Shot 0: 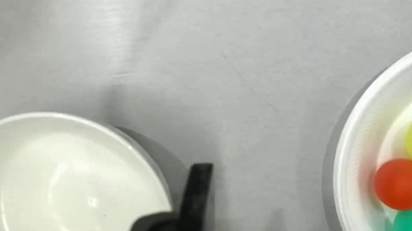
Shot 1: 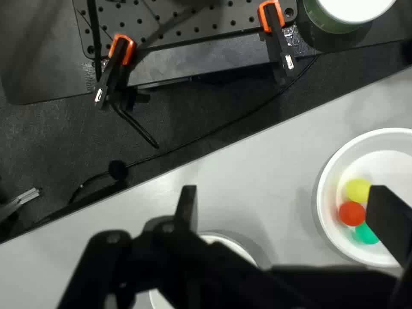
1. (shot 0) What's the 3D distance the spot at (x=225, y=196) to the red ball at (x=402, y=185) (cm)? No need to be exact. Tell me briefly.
Best guess: 14 centimetres.
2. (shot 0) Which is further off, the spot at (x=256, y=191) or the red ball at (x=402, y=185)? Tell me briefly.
The more distant is the spot at (x=256, y=191).
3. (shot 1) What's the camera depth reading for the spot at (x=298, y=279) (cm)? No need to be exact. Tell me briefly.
It's roughly 9 centimetres from the lens.
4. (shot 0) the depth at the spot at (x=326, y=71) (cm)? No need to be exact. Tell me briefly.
It's roughly 39 centimetres from the lens.
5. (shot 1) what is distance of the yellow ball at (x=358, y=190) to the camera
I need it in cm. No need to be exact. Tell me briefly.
The yellow ball at (x=358, y=190) sits about 48 centimetres away.
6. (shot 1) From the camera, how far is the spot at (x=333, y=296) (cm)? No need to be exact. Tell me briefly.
8 centimetres or so.
